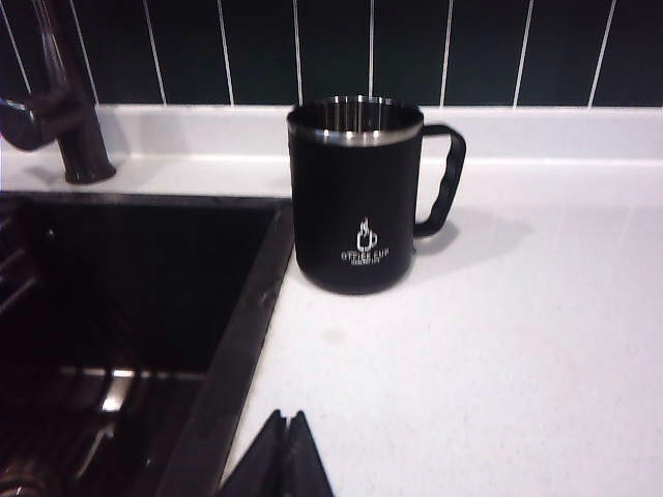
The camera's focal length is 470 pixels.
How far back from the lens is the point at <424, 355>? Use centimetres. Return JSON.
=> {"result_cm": 26.7}
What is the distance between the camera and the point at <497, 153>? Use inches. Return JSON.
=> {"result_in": 20.5}
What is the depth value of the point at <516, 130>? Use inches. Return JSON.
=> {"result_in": 20.0}
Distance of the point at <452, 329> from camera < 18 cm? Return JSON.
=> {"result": false}
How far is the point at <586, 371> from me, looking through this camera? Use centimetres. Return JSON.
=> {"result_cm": 25.4}
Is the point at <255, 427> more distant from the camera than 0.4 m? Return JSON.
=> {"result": false}
